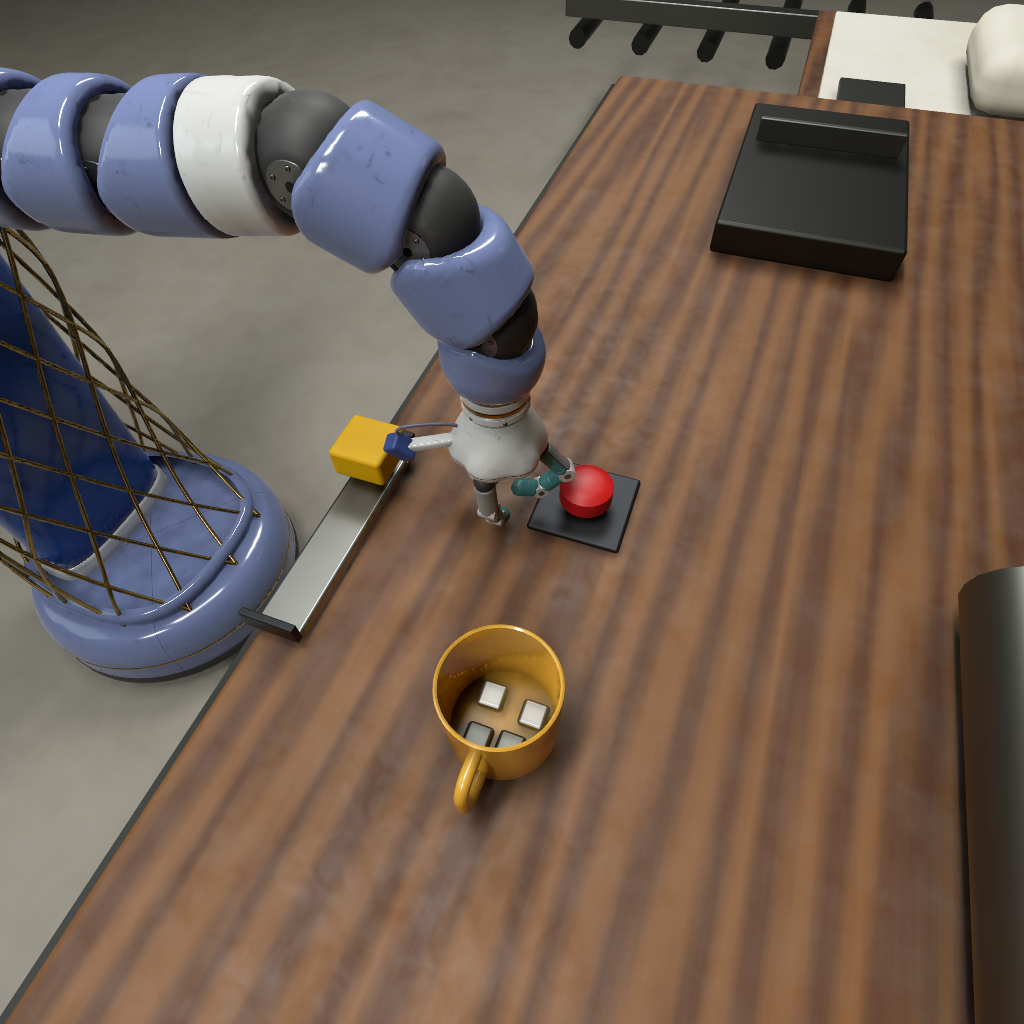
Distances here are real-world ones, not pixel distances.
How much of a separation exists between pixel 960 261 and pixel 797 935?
0.940m

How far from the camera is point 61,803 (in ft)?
4.422

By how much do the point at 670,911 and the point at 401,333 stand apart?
2.039m

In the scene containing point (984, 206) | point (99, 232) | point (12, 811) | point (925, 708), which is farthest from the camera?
point (12, 811)

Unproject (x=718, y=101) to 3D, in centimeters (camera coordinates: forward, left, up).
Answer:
(128.3, -41.0, 81.6)

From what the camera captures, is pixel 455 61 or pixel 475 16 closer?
pixel 455 61

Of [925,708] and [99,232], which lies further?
[925,708]

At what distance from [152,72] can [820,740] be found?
4723 mm

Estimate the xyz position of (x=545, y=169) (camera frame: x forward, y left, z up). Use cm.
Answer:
(288.7, -15.0, 153.1)

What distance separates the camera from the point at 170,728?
4.710ft

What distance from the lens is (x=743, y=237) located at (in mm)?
939

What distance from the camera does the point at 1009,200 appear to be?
40.91 inches

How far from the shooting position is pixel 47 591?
137.8 cm

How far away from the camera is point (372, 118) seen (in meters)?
0.389

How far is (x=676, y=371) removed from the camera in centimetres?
82.1

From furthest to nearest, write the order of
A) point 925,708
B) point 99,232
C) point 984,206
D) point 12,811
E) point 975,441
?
point 12,811 > point 984,206 > point 975,441 > point 925,708 > point 99,232

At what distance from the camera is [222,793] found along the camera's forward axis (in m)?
0.533

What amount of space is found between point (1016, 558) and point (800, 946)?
43.9 centimetres

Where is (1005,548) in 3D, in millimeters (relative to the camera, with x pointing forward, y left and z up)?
(653, -499, -37)

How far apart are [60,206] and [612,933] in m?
0.644

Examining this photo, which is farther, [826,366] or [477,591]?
[826,366]

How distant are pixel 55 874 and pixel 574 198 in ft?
5.257

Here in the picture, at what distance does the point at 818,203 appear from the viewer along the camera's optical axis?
95.5 cm
